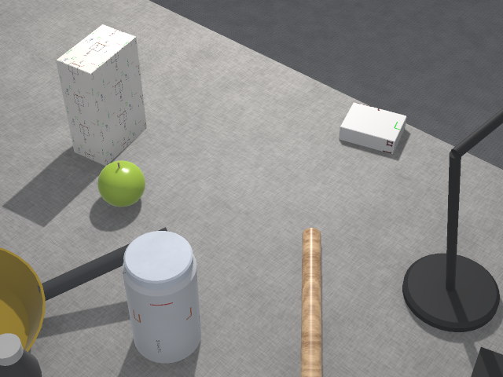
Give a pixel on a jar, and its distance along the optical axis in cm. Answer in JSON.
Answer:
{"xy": [163, 296], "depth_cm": 89.8}

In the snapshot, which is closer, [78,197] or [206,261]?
[206,261]

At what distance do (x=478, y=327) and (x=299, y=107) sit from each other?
47.8 cm

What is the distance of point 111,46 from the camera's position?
1160mm

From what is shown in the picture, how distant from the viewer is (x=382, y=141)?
4.090 feet

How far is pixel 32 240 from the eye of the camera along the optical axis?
44.56 inches

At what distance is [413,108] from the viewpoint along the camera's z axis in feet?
9.242

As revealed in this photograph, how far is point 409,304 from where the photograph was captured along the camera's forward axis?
104.0 cm

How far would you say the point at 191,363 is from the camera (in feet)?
3.260

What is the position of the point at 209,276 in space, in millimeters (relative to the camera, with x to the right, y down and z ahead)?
(-55, 114, 1088)

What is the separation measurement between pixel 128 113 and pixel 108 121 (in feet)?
0.159

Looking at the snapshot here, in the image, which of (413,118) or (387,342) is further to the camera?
(413,118)

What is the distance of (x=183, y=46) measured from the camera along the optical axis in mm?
1453

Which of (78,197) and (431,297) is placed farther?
(78,197)

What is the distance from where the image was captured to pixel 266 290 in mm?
1072

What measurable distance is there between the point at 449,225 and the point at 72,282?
0.455 m

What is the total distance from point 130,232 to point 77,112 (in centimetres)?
19.3

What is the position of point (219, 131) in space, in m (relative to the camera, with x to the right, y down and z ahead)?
(-0.049, -0.088, 1.293)
